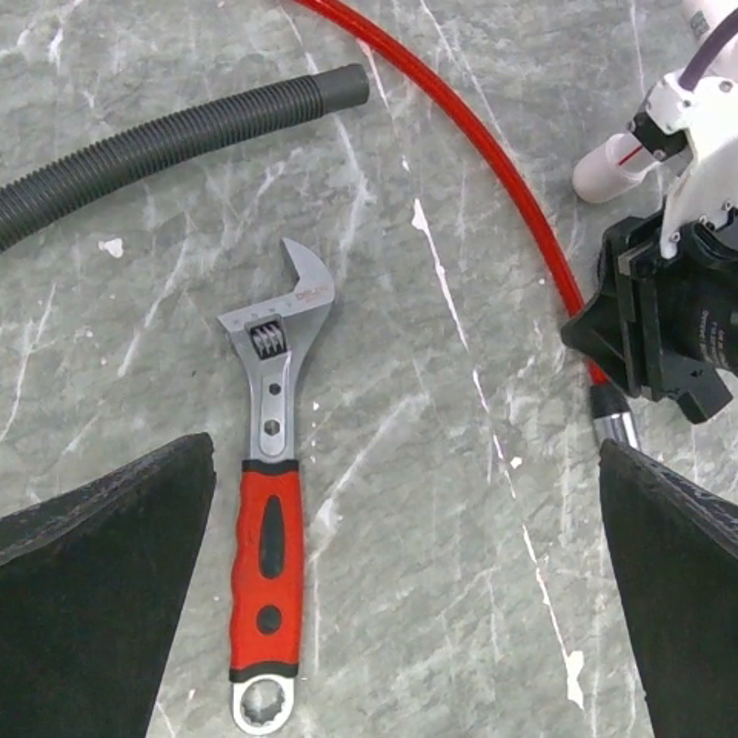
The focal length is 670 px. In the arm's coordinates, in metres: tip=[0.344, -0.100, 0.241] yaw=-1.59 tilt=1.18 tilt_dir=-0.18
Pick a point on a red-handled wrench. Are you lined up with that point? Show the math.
Red-handled wrench: at (268, 523)
Spot straight below the gripper: (274, 504)
Error right in the image ≈ -0.003 m
Error up in the image ≈ -0.010 m
Image right, in the arm's axes = (cos(yaw), sin(yaw)) = (cos(-1.59), sin(-1.59)) = (-0.019, -1.000)
Image up, in the arm's axes = (-sin(yaw), cos(yaw)) = (1.000, -0.019)
Move = error right · image right + error up · image up = -0.003 · (-0.019, -1.000) + (-0.010) · (1.000, -0.019) = (-0.010, 0.003) m
Target = tip + move = (0.344, -0.100) + (-0.010, 0.003) = (0.334, -0.097) m
Distance to move = √((-0.010)² + 0.003²) = 0.010 m
Lined up (within 0.02 m)? 0.010 < 0.02, so yes
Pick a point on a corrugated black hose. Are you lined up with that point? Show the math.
Corrugated black hose: at (13, 216)
Spot straight below the gripper: (274, 504)
Error right in the image ≈ -0.137 m
Error up in the image ≈ 0.132 m
Image right, in the arm's axes = (cos(yaw), sin(yaw)) = (cos(-1.59), sin(-1.59)) = (-0.019, -1.000)
Image up, in the arm's axes = (-sin(yaw), cos(yaw)) = (1.000, -0.019)
Move = error right · image right + error up · image up = -0.137 · (-0.019, -1.000) + 0.132 · (1.000, -0.019) = (0.135, 0.134) m
Target = tip + move = (0.344, -0.100) + (0.135, 0.134) = (0.479, 0.034) m
Distance to move = √(0.135² + 0.134²) = 0.190 m
Lined up (within 0.02 m)? 0.190 ≥ 0.02, so no
